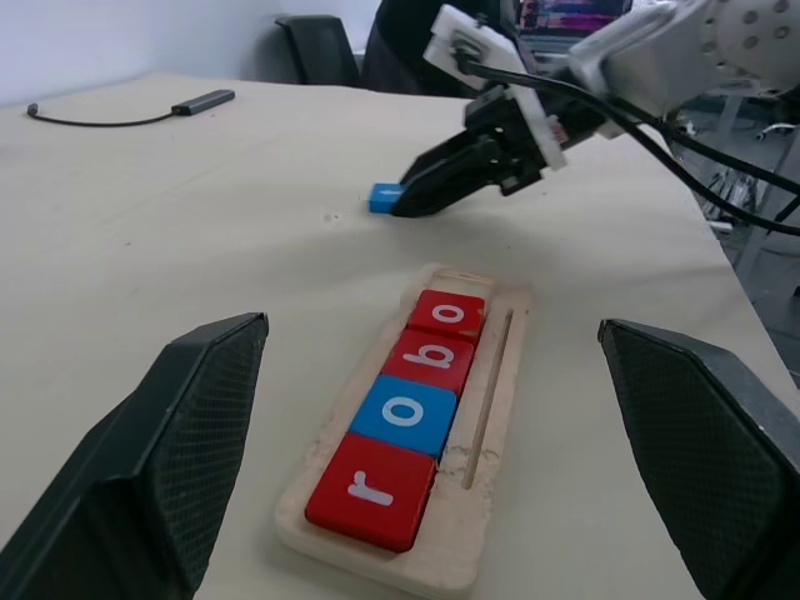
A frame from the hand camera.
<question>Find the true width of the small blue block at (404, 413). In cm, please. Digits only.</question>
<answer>3.0</answer>
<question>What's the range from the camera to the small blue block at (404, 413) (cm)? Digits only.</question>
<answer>16.5</answer>
